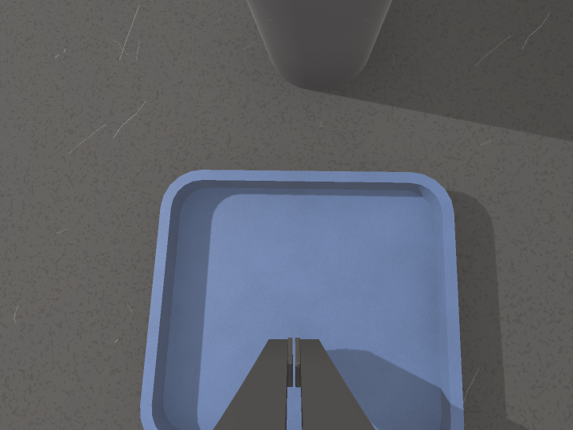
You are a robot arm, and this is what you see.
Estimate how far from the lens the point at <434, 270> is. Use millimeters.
Somewhere near 167 mm.
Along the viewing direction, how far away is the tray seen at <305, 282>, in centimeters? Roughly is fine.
It's roughly 17 cm from the lens.
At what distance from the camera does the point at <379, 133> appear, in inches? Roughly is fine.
Somewhere near 7 in.
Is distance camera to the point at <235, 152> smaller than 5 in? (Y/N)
N
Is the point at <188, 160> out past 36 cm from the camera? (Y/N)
N
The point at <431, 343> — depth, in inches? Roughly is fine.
Depth: 6 in.
